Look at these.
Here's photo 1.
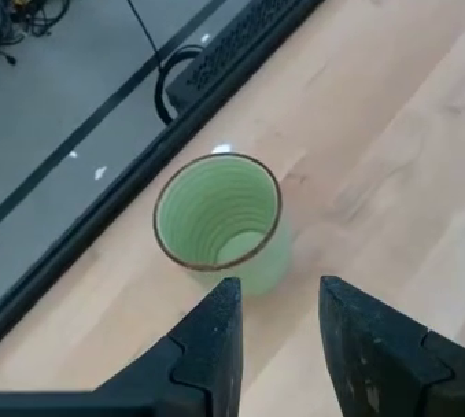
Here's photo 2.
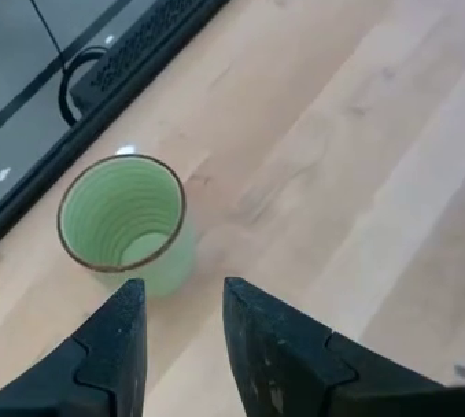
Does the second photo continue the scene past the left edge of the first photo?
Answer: No
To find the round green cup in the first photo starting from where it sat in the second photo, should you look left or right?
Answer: Right
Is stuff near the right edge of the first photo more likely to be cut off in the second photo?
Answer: No
